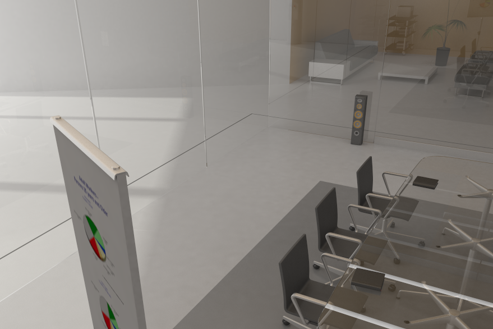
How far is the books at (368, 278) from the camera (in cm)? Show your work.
Edges: (352, 276), (383, 283)
True span ≈ 19.8 cm
Span in pixels = √((383 - 352)² + (283 - 276)²) = 32 px
Focal length ≈ 500 px
Distance from the camera = focal length · true span / span in pixels = 500 · 19.8 / 32 = 309.4 cm
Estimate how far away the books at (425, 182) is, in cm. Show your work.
Edges: (413, 180), (437, 185)
True span ≈ 21.1 cm
Span in pixels = √((437 - 413)² + (185 - 180)²) = 25 px
Distance from the camera = focal length · true span / span in pixels = 500 · 21.1 / 25 = 422.0 cm
